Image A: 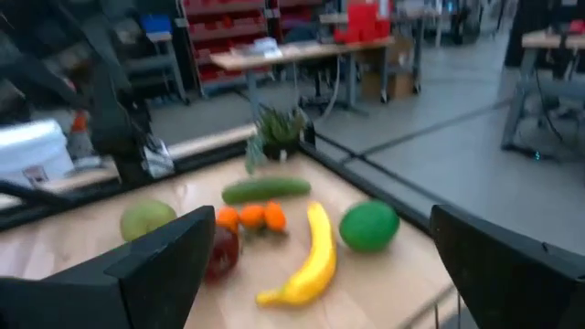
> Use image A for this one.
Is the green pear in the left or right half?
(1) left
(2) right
1
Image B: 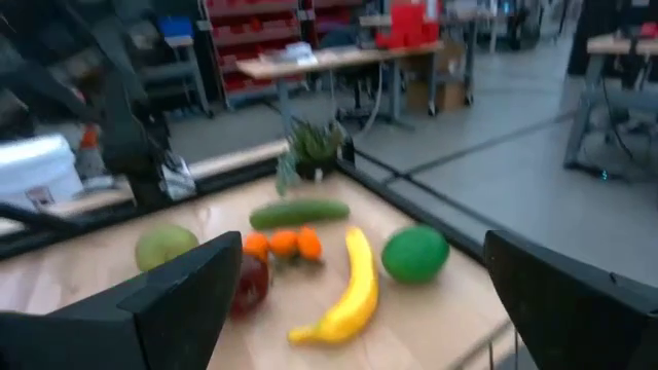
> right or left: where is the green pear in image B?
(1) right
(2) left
2
